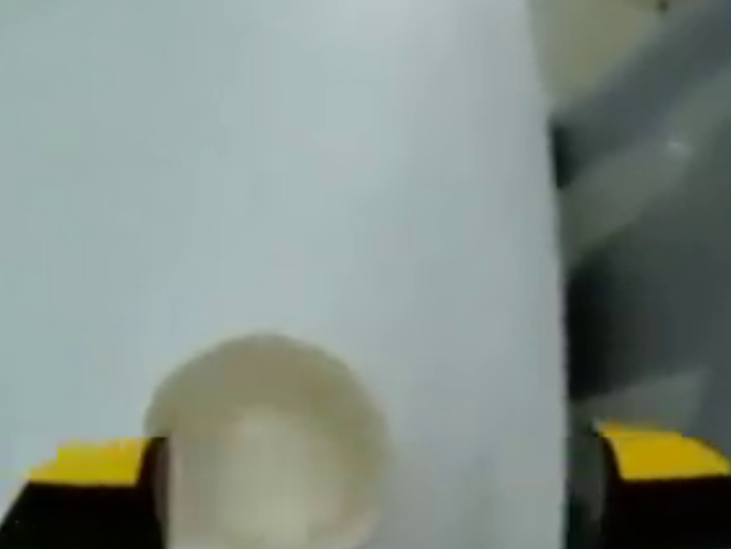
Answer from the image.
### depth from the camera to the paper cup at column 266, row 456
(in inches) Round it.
I'd say 6 inches.

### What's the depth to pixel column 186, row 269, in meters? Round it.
Depth: 0.29 meters.

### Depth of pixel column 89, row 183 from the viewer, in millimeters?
It's about 301 millimeters away.

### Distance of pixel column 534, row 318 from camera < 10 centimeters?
No.

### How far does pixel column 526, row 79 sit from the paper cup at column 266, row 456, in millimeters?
approx 328 millimeters

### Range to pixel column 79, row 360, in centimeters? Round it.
It's 26 centimeters away.

